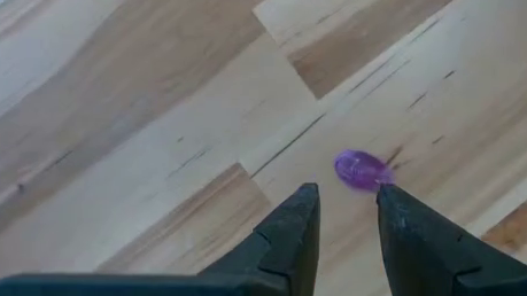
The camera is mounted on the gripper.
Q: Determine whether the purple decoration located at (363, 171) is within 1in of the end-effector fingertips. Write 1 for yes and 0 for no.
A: 0
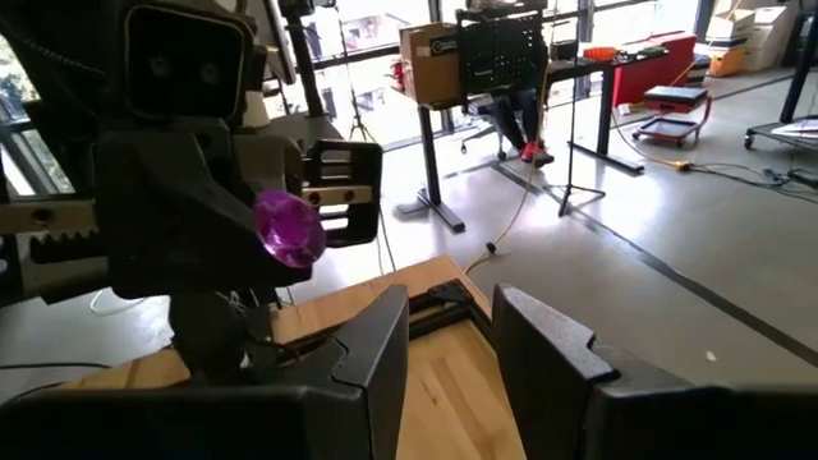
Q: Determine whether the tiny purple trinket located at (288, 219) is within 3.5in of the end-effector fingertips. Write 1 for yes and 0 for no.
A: 1
